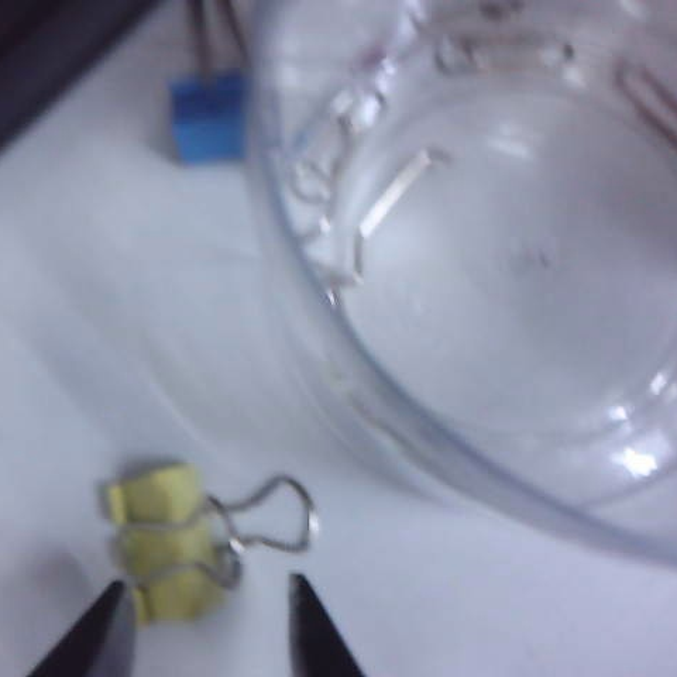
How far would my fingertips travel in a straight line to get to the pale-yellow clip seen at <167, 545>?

Approx. 0.029 metres

